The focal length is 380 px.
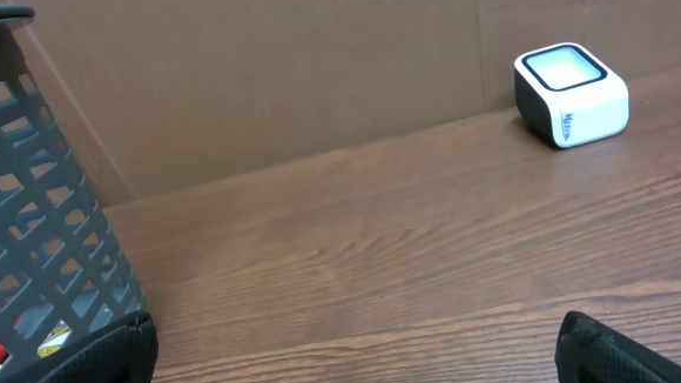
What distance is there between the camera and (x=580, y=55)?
1.527 ft

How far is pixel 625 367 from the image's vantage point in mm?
65

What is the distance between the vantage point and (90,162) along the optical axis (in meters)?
0.69

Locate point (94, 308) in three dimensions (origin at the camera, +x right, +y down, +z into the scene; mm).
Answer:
(-180, 86, 280)

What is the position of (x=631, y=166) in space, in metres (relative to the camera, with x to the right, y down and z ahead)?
(0.301, -0.026, 0.384)

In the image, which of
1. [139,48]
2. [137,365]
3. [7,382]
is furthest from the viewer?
[139,48]

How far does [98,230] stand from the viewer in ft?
0.98

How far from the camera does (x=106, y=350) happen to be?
0.247 feet

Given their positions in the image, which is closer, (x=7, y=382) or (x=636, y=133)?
(x=7, y=382)

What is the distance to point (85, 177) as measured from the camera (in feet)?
0.97

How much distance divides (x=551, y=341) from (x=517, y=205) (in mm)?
325

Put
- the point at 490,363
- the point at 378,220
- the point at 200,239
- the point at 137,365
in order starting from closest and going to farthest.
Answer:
the point at 137,365 → the point at 490,363 → the point at 378,220 → the point at 200,239

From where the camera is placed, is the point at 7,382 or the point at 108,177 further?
the point at 108,177

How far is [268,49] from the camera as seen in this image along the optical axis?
0.58 meters

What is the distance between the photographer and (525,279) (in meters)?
0.30

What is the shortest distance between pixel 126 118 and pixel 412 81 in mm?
473

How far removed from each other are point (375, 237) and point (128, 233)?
0.40 m

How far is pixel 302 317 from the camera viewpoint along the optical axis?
33.2 cm

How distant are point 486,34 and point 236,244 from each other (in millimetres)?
453

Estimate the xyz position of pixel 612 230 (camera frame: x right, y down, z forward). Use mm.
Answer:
(232, 34, 317)

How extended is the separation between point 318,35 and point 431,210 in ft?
1.04

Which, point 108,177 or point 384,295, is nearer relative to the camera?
point 384,295

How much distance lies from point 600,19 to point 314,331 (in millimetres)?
572
